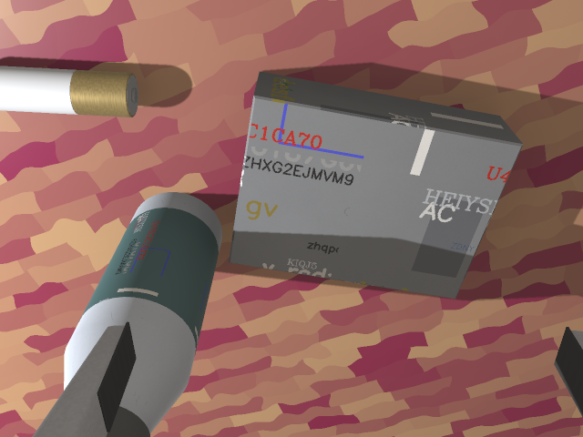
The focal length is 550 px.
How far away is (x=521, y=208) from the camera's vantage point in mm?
265

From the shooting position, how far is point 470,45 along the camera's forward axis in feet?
0.739

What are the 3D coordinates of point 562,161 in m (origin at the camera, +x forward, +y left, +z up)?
(0.251, -0.123, 0.026)

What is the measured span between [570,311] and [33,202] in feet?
0.934

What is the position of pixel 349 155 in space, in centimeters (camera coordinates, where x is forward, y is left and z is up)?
(21.7, -2.3, 2.5)

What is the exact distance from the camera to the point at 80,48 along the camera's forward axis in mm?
229

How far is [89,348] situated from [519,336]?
0.762ft

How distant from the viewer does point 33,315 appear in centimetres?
30.8

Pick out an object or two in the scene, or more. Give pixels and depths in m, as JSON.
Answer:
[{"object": "bottle", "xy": [155, 305], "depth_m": 0.197}, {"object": "battery", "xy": [53, 90], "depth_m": 0.221}, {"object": "box", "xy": [367, 186], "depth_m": 0.224}]

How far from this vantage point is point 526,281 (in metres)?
0.288

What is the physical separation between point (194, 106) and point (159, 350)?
0.359 ft

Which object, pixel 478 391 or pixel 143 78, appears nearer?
pixel 143 78

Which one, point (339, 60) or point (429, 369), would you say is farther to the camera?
point (429, 369)

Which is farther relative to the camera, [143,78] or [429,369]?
[429,369]

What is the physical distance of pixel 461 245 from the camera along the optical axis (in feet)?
0.782

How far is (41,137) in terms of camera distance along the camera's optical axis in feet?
0.824

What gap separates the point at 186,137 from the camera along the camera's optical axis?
0.818 ft

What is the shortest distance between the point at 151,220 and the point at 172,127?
4.3 centimetres
